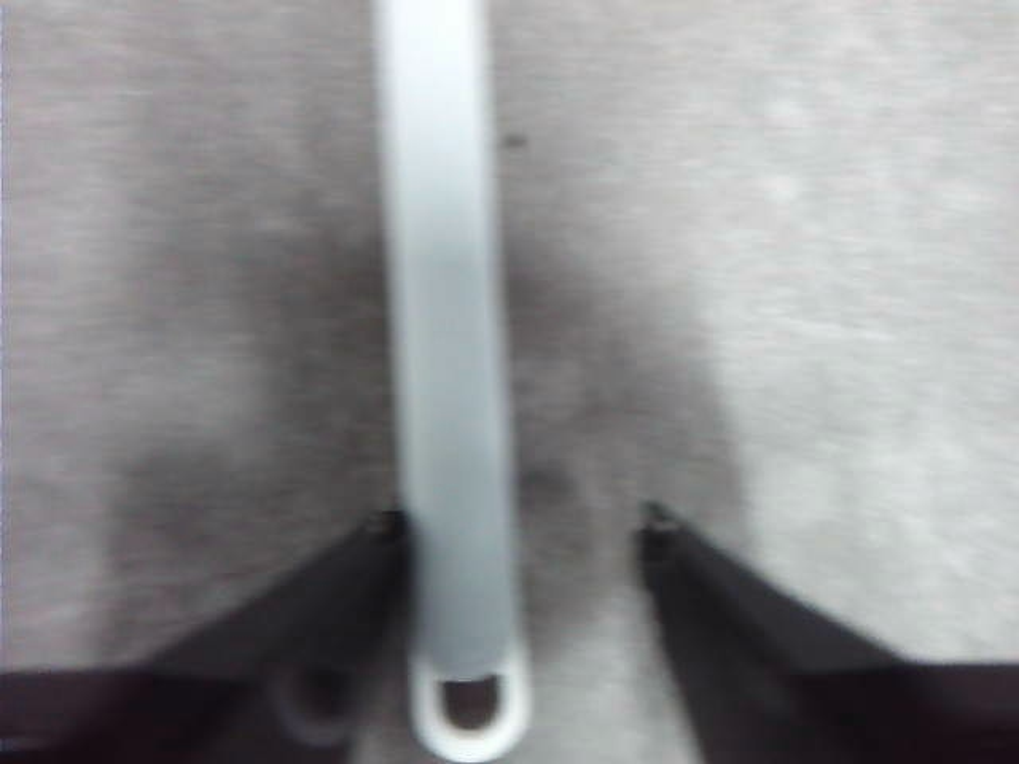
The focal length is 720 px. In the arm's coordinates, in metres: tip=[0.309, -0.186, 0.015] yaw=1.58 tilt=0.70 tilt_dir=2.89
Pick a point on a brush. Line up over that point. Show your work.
Brush: pixel (448, 400)
Going straight down, the gripper lands at: (514, 533)
Error right in the image ~ -0.015 m
Error up in the image ~ 0.021 m
Image right, in the arm's axes = (cos(yaw), sin(yaw)) = (cos(1.58), sin(1.58)) = (-0.009, 1.000)
Image up, in the arm's axes = (-sin(yaw), cos(yaw)) = (-1.000, -0.009)
Move = error right * image right + error up * image up = -0.015 * (-0.009, 1.000) + 0.021 * (-1.000, -0.009) = (-0.021, -0.015) m
Goal = tip + move = (0.309, -0.186) + (-0.021, -0.015) = (0.288, -0.201) m
Length of the move = sqrt((-0.021)**2 + (-0.015)**2) = 0.026 m
Lined up before the move (within 0.02 m)? 0.026 >= 0.02, so no
